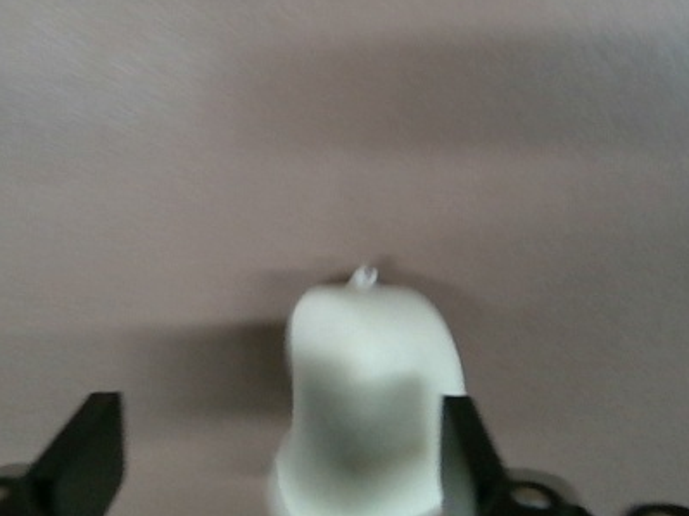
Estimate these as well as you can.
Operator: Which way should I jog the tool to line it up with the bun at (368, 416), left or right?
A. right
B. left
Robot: A. right
